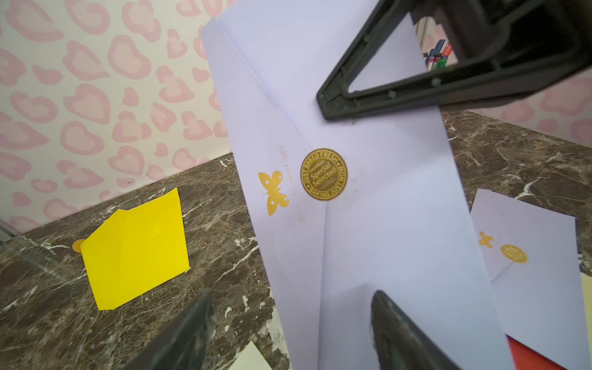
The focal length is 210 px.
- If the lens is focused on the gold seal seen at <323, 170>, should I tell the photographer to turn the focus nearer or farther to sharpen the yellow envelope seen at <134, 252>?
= farther
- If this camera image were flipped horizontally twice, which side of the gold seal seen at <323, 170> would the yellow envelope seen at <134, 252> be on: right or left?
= left
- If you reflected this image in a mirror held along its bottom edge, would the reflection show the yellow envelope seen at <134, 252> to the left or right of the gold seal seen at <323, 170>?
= left
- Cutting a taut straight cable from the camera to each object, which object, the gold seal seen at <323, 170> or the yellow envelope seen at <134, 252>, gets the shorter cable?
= the gold seal
